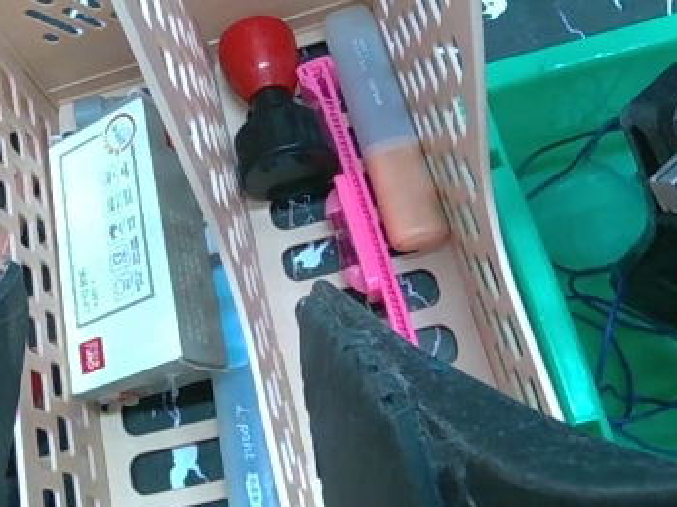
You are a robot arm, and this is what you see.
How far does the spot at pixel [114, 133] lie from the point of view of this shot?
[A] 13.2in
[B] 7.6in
[A] 13.2in
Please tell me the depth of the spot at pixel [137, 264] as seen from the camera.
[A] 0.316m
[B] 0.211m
[A] 0.316m
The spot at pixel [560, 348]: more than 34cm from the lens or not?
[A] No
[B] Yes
[A] No
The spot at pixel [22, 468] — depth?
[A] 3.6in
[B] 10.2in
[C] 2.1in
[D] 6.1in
[B] 10.2in
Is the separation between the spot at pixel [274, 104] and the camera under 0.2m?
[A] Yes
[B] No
[B] No
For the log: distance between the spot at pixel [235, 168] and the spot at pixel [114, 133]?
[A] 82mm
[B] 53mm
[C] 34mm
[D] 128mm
[B] 53mm
